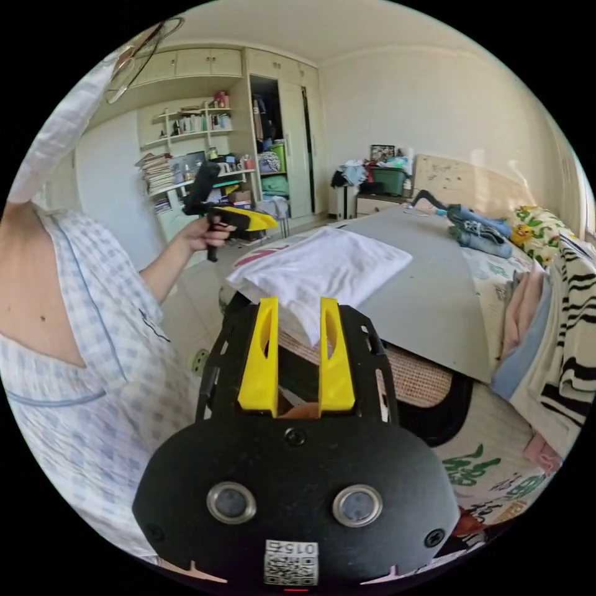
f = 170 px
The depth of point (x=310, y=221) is 2.62 m.
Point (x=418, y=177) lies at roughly 1.42 m from the camera.
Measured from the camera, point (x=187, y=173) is 1.27 m away.
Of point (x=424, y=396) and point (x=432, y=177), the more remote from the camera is point (x=432, y=177).
